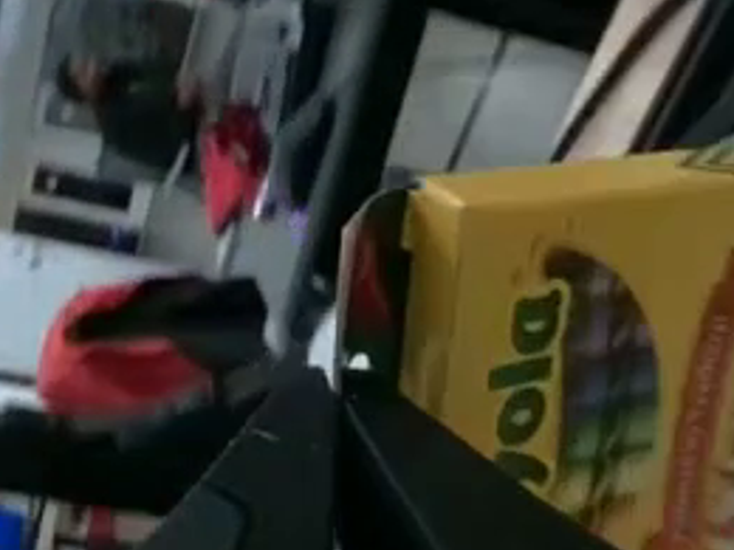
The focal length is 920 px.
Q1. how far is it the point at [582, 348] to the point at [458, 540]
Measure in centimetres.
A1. 5.8

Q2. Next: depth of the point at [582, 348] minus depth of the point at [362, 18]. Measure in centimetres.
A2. -73.3

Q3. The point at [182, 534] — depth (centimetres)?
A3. 6.5

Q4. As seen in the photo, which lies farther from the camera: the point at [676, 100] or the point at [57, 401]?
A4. point at [57, 401]

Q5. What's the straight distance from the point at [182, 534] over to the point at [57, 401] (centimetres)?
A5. 152.5

